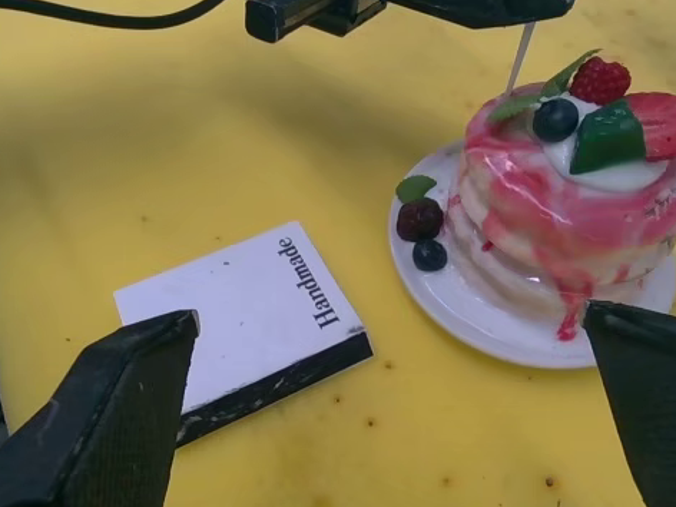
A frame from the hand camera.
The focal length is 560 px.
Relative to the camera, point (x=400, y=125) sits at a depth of 12 in.
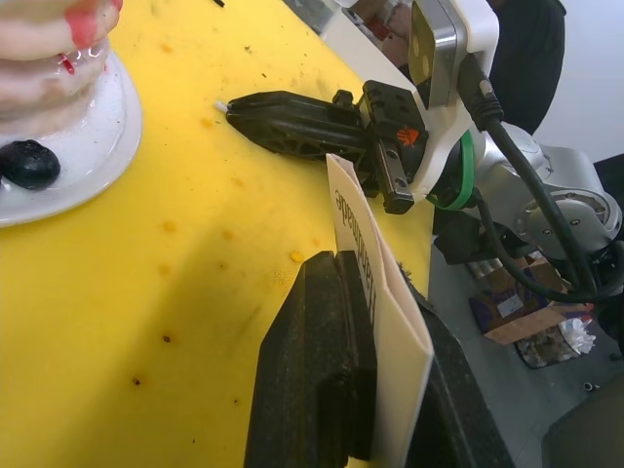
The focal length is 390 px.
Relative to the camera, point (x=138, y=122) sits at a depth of 5 in.
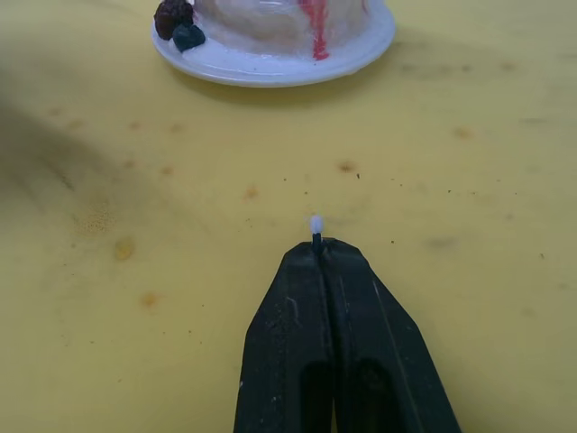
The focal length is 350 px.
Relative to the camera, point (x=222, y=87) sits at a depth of 6 in.
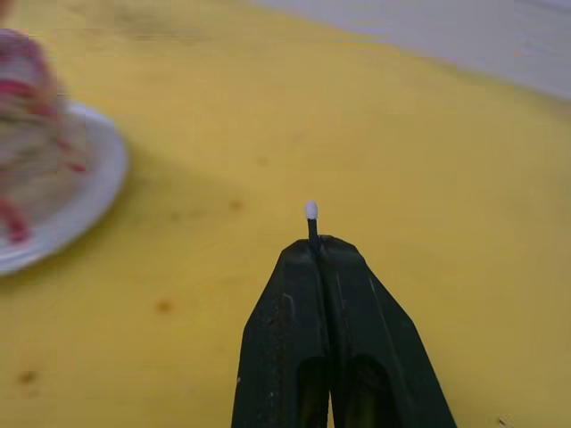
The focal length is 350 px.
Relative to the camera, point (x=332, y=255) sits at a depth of 3 in.
